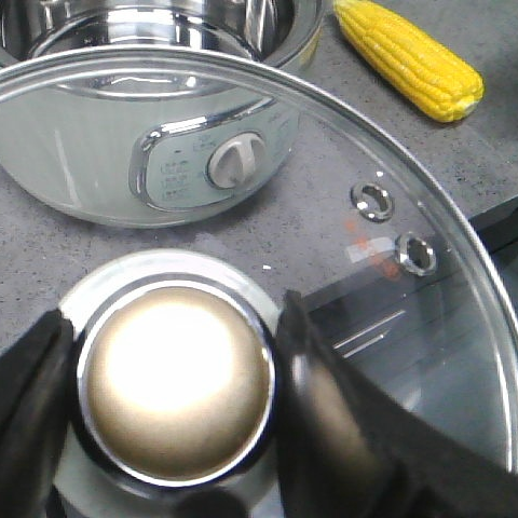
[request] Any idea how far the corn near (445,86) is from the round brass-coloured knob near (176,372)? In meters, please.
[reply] Going straight from the corn near (445,86) to the round brass-coloured knob near (176,372) covers 0.44 m.
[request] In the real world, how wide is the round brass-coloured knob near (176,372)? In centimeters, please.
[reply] The breadth of the round brass-coloured knob near (176,372) is about 4 cm.
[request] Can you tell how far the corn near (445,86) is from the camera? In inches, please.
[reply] The depth of the corn near (445,86) is 18 in.
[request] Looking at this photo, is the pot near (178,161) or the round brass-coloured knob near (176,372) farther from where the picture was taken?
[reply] Ranking the pot near (178,161) and the round brass-coloured knob near (176,372) by depth, the farther comes out as the pot.
